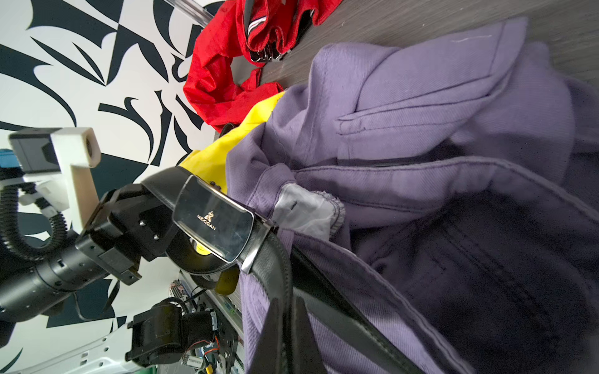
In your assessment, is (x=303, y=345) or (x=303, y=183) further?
(x=303, y=183)

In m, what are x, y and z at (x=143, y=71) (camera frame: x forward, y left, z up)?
(0.616, 0.427, 0.320)

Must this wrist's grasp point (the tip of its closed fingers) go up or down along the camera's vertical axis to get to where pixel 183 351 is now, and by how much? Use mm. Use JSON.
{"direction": "down", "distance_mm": 233}

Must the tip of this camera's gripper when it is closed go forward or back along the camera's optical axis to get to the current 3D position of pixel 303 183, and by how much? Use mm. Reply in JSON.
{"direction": "forward", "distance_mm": 108}

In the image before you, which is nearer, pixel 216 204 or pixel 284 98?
pixel 216 204

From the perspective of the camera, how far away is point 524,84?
0.130 metres

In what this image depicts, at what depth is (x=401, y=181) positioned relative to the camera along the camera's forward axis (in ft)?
0.508

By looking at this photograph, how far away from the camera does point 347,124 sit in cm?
19.6

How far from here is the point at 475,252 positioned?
0.501ft

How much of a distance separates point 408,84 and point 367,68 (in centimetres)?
4.0

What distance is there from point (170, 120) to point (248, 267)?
27.02 inches

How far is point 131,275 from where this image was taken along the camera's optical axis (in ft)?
0.663

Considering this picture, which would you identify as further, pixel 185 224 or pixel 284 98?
pixel 284 98

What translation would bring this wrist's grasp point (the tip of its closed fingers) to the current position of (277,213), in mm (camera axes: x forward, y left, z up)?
(84, 10, 30)

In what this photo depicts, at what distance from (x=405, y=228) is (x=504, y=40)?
131mm

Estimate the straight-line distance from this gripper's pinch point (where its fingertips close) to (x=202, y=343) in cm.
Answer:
44.6

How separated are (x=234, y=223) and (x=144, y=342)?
1.258 feet

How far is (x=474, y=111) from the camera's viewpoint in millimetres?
135

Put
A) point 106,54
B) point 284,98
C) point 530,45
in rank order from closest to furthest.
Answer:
point 530,45 → point 284,98 → point 106,54

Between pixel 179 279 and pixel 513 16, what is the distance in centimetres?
84.6

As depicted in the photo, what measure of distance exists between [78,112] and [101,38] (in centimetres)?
19.9

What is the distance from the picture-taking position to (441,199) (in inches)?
5.88

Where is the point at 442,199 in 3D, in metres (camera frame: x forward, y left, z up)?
(0.149, -0.110, -0.008)

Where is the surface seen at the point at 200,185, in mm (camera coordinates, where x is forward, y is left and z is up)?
(140, 59, 2)

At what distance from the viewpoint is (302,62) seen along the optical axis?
397mm

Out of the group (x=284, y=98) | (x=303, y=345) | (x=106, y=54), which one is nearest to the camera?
(x=303, y=345)

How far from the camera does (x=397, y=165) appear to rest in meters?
0.159
